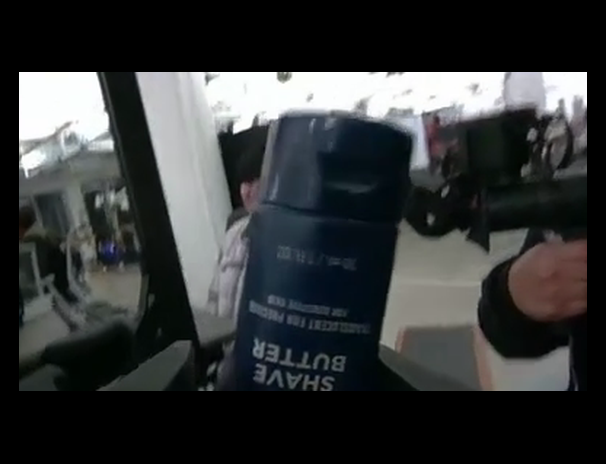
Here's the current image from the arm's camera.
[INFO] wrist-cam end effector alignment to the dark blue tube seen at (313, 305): right 0.5 cm, up 2.0 cm
